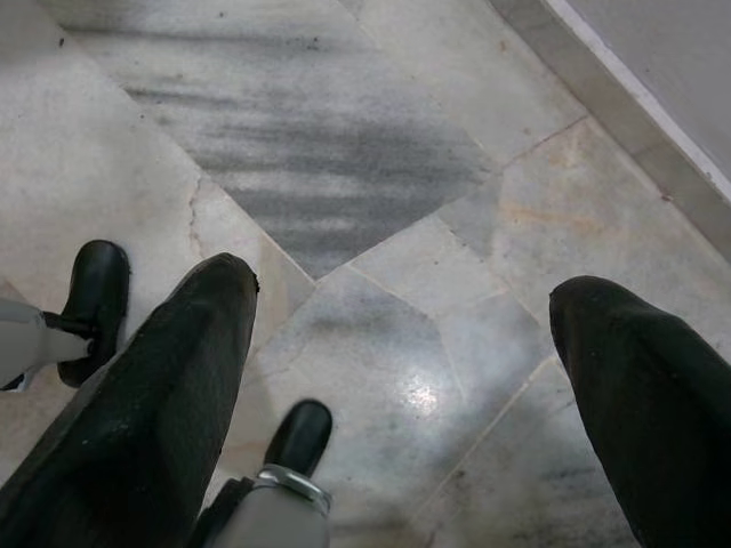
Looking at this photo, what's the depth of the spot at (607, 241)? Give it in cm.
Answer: 70.9 cm, roughly.
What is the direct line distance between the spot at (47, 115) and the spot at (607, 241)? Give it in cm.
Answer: Roughly 82.9 cm.
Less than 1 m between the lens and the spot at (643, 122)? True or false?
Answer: true
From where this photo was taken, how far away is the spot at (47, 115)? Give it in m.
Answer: It's 0.644 m away.
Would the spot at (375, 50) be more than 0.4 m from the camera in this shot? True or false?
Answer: true
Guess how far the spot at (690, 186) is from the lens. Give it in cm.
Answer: Roughly 67.9 cm from the viewpoint.
